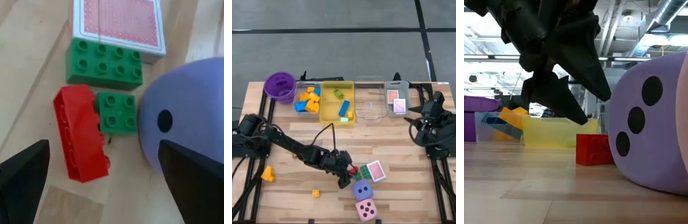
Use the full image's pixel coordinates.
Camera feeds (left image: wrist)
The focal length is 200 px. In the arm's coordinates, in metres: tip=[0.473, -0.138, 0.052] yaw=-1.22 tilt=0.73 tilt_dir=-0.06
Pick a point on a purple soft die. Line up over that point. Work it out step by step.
Purple soft die: pixel (218, 109)
Where the gripper would land: (91, 154)
Error right in the image ≈ 0.062 m
Error up in the image ≈ 0.024 m
Image right, in the arm's axes = (cos(yaw), sin(yaw)) = (cos(-1.22), sin(-1.22)) = (0.344, -0.939)
Image up, in the arm's axes = (-sin(yaw), cos(yaw)) = (0.939, 0.344)
Move = error right × image right + error up × image up = 0.062 × (0.344, -0.939) + 0.024 × (0.939, 0.344) = (0.044, -0.050) m
New position = tip + move = (0.473, -0.138) + (0.044, -0.050) = (0.517, -0.188) m
Distance to move = √(0.044² + (-0.050)²) = 0.067 m
Lined up before moving (within 0.02 m)? 0.067 ≥ 0.02, so no
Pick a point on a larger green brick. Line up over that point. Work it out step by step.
Larger green brick: pixel (105, 60)
Where the gripper would land: (91, 154)
Error right in the image ≈ 0.015 m
Error up in the image ≈ 0.078 m
Image right, in the arm's axes = (cos(yaw), sin(yaw)) = (cos(-1.22), sin(-1.22)) = (0.344, -0.939)
Image up, in the arm's axes = (-sin(yaw), cos(yaw)) = (0.939, 0.344)
Move = error right × image right + error up × image up = 0.015 × (0.344, -0.939) + 0.078 × (0.939, 0.344) = (0.078, 0.013) m
New position = tip + move = (0.473, -0.138) + (0.078, 0.013) = (0.551, -0.125) m
Distance to move = √(0.078² + 0.013²) = 0.079 m
Lined up before moving (within 0.02 m)? 0.079 ≥ 0.02, so no
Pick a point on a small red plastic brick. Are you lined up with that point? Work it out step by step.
Small red plastic brick: pixel (79, 142)
Where the gripper would land: (91, 154)
Error right in the image ≈ -0.008 m
Error up in the image ≈ 0.007 m
Image right, in the arm's axes = (cos(yaw), sin(yaw)) = (cos(-1.22), sin(-1.22)) = (0.344, -0.939)
Image up, in the arm's axes = (-sin(yaw), cos(yaw)) = (0.939, 0.344)
Move = error right × image right + error up × image up = -0.008 × (0.344, -0.939) + 0.007 × (0.939, 0.344) = (0.004, 0.010) m
New position = tip + move = (0.473, -0.138) + (0.004, 0.010) = (0.477, -0.128) m
Distance to move = √(0.004² + 0.010²) = 0.011 m
Lined up (within 0.02 m)? 0.011 < 0.02, so yes
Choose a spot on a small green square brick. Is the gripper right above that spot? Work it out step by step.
Small green square brick: pixel (118, 113)
Where the gripper would land: (91, 154)
Error right in the image ≈ 0.026 m
Error up in the image ≈ 0.034 m
Image right, in the arm's axes = (cos(yaw), sin(yaw)) = (cos(-1.22), sin(-1.22)) = (0.344, -0.939)
Image up, in the arm's axes = (-sin(yaw), cos(yaw)) = (0.939, 0.344)
Move = error right × image right + error up × image up = 0.026 × (0.344, -0.939) + 0.034 × (0.939, 0.344) = (0.041, -0.013) m
New position = tip + move = (0.473, -0.138) + (0.041, -0.013) = (0.514, -0.151) m
Distance to move = √(0.041² + (-0.013)²) = 0.043 m
Lined up (within 0.02 m)? 0.043 ≥ 0.02, so no
